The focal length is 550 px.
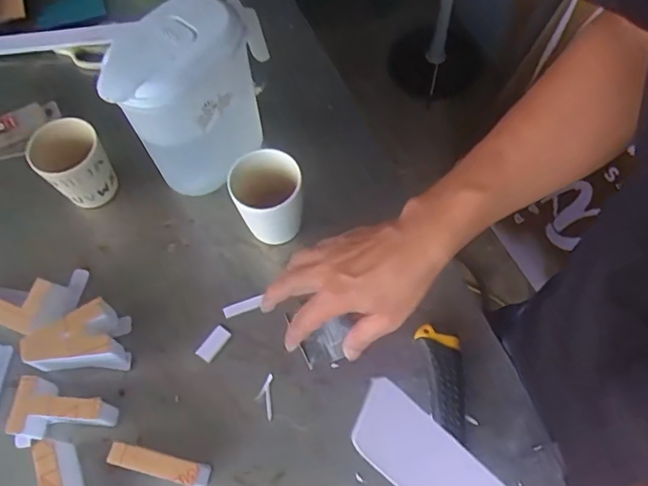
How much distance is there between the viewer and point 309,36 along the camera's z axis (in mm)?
838

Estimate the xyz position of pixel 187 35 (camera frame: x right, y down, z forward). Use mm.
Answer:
(-130, -197, 524)

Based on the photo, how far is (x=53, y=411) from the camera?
0.515 m

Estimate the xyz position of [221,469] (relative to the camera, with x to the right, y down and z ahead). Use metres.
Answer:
(-0.097, 0.215, 0.524)

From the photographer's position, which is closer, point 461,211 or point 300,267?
point 461,211

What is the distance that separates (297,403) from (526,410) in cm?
22.2

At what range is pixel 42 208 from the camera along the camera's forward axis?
2.130ft

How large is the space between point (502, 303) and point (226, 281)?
3.117 ft

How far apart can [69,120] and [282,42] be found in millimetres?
319

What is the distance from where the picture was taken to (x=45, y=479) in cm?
48.6

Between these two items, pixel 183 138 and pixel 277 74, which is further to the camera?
pixel 277 74

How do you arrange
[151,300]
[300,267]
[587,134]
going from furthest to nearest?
[151,300], [300,267], [587,134]

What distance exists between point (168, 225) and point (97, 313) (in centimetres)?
14.0

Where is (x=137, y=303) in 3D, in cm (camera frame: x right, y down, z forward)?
(-20.6, 6.7, 60.9)

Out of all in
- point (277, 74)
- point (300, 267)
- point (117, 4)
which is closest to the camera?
point (300, 267)

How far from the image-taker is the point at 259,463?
1.722 ft

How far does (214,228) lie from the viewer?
0.641 metres

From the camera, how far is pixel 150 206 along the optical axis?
67.0cm

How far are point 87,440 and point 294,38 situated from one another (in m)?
0.600

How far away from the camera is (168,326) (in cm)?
59.4

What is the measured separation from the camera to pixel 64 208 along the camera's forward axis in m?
0.659

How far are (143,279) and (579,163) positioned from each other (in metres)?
0.457

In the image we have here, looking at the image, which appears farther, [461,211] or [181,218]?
[181,218]
